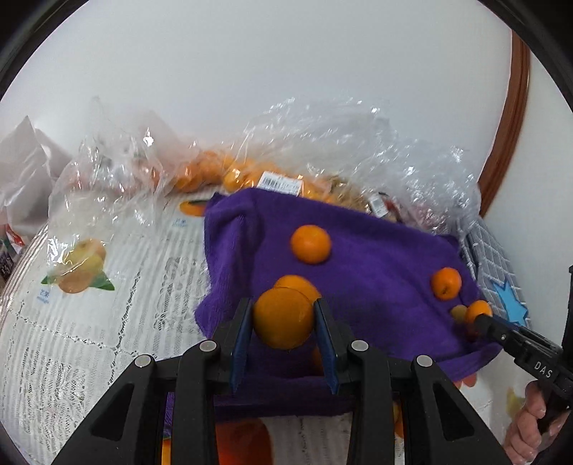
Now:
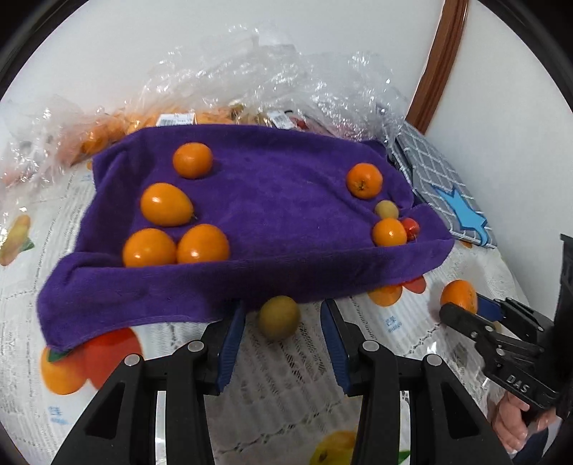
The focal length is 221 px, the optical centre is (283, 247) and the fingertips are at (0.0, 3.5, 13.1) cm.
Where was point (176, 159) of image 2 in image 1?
[295, 241]
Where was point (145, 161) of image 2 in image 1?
[258, 230]
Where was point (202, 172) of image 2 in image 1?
[319, 260]
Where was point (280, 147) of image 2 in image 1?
[377, 237]
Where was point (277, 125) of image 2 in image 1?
[375, 211]
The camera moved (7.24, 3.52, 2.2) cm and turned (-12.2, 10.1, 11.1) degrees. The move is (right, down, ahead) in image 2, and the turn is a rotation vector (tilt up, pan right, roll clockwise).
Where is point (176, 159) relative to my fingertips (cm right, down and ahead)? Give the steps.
Match in image 1: (295, 241)
Lens distortion: too large to triangulate
Estimated depth: about 18.1 cm
Right of the camera: about -10.2 cm
Down from the camera: about -8.4 cm
From the fingertips = (right, down, depth) - fingertips = (-10.2, -8.4, 18.1) - (0.0, 3.5, 13.1) = (-10.2, -11.9, 5.0) cm
Between the fingers? no
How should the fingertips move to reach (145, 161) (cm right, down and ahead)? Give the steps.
Match in image 1: (258, 230)
Lens distortion: too large to triangulate
Estimated depth: about 18.3 cm
Right of the camera: about -14.3 cm
Down from the camera: about -8.9 cm
From the fingertips = (right, down, depth) - fingertips = (-14.3, -8.9, 18.3) - (0.0, 3.5, 13.1) = (-14.3, -12.4, 5.2) cm
Between the fingers? no
